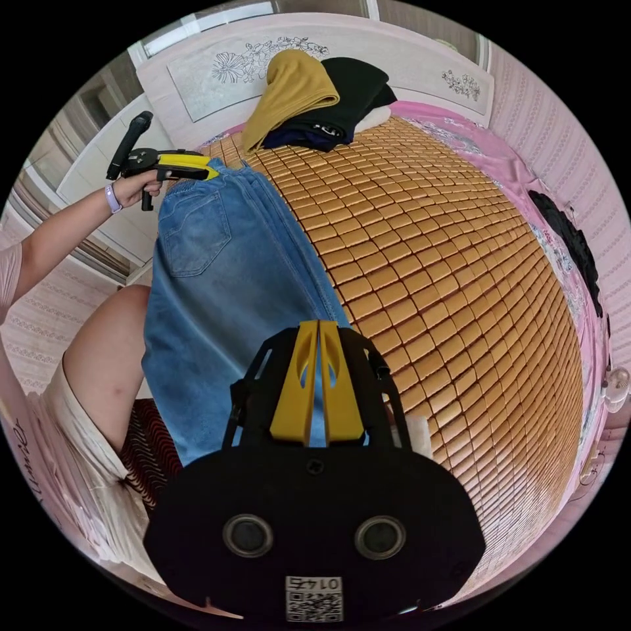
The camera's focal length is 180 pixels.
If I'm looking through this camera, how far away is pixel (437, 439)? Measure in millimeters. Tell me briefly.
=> Roughly 191 mm.
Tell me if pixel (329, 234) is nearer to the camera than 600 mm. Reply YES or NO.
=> YES
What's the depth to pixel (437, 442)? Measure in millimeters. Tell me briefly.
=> Maybe 190 mm.
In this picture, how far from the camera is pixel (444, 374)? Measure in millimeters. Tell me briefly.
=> About 210 mm from the camera.
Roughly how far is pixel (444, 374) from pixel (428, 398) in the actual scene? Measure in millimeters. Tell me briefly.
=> roughly 40 mm
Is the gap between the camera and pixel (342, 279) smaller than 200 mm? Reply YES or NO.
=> NO
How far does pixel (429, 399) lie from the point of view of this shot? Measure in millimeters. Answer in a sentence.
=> I'd estimate 204 mm.
